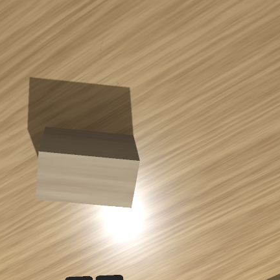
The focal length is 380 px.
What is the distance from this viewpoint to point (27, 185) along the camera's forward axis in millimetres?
286

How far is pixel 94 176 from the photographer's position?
0.244 m

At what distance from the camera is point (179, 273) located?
34.0 cm

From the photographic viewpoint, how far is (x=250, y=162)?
30.0 centimetres

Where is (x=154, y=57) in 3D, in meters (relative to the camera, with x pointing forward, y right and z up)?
(0.257, 0.009, 0.055)

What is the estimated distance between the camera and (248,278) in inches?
13.79

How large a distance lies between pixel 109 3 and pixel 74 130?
0.089 meters

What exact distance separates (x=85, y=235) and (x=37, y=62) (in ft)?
0.482

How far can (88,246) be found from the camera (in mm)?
317

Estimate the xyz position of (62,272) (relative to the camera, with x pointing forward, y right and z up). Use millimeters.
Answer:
(326, -68, -115)

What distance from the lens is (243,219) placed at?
1.056ft

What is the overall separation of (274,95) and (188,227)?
12.2 centimetres

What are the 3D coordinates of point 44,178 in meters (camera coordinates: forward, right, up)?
(0.240, -0.061, -0.024)

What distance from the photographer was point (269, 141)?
29.4cm

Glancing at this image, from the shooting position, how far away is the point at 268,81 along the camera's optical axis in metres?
0.274
